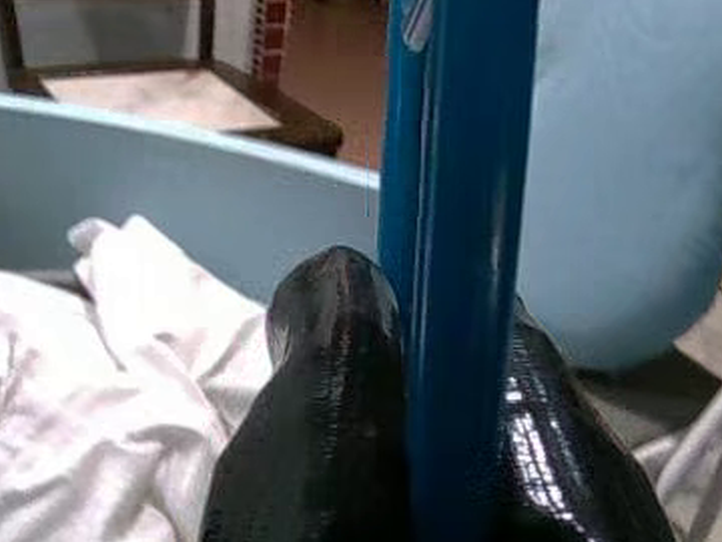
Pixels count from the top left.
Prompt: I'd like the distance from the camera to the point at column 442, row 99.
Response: 5.9 centimetres, roughly.

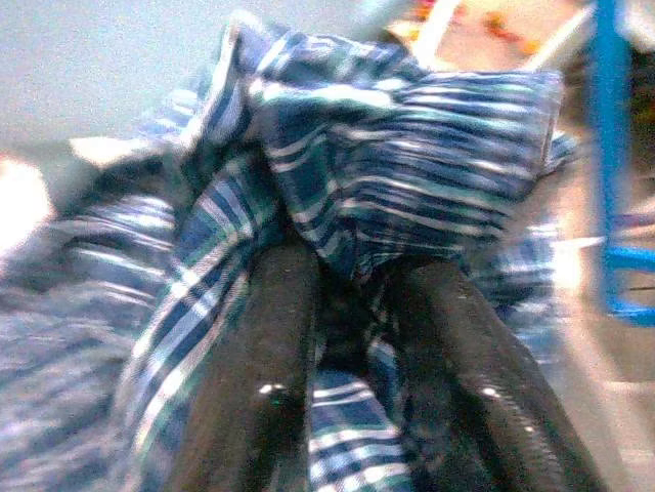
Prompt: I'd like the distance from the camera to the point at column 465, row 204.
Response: 7.8 centimetres, roughly.

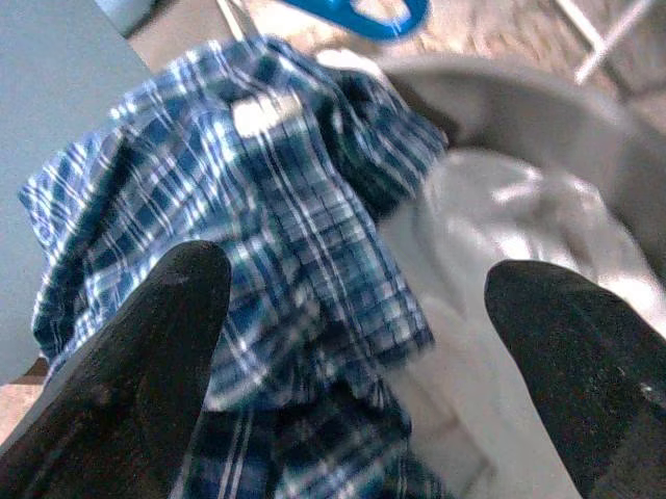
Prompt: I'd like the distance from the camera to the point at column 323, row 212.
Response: 16.7 centimetres, roughly.

